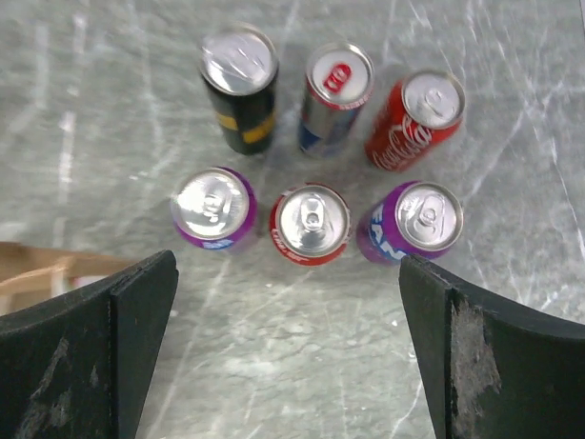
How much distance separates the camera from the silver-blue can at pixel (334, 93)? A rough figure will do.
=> 28 cm
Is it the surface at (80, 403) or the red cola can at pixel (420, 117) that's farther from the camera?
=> The red cola can at pixel (420, 117)
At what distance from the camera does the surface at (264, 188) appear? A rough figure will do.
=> 40 cm
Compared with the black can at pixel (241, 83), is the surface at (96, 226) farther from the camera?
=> Yes
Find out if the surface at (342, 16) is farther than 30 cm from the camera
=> Yes
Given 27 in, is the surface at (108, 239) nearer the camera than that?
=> Yes
